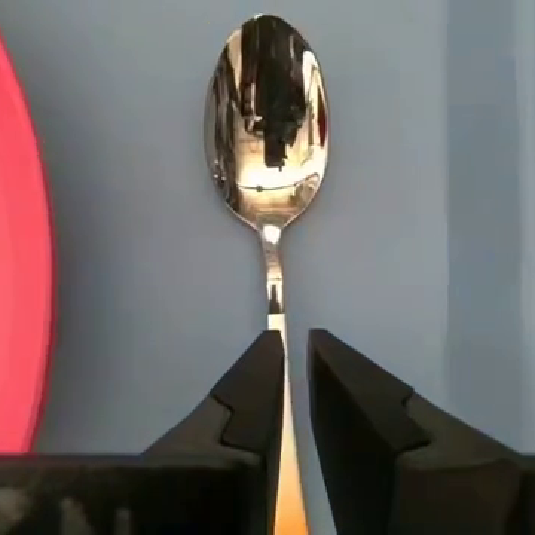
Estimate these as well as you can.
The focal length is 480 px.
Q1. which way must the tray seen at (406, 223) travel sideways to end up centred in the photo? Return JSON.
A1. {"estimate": "left"}

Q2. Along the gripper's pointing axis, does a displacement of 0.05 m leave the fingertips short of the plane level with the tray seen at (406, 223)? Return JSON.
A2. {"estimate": false}

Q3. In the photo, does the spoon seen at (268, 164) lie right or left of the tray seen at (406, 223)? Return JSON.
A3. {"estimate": "left"}

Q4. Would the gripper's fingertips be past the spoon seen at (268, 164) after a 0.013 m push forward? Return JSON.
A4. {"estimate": false}

